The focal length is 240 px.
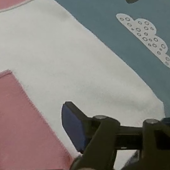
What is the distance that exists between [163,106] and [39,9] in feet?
0.745

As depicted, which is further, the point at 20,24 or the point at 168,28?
the point at 168,28

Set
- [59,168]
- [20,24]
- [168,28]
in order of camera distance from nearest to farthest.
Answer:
1. [59,168]
2. [20,24]
3. [168,28]

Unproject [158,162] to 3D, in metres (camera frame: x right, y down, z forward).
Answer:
(0.025, 0.026, 0.073)

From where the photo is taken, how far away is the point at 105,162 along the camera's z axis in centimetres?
7.8

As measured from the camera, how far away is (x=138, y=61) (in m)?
0.354

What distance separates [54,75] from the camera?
0.910 ft

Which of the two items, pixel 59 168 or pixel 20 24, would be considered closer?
pixel 59 168

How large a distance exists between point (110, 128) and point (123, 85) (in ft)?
0.676

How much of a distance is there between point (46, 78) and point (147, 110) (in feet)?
0.440

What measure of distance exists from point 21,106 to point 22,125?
2.2 cm

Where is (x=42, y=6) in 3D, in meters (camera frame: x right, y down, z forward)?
(-0.063, -0.120, 0.341)

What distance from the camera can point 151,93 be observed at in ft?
1.030

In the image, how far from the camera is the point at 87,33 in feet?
1.109

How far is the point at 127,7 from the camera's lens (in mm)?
438

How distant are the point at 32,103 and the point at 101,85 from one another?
0.092 meters

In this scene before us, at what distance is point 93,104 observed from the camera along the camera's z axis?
0.274 metres

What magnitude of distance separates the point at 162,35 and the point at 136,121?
20.9 centimetres

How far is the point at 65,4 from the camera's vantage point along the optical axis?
37.5 cm

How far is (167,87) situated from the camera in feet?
1.127

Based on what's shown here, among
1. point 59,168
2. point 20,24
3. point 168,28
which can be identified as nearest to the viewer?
point 59,168

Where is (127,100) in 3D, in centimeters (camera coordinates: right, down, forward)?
(5.4, 2.0, 29.4)
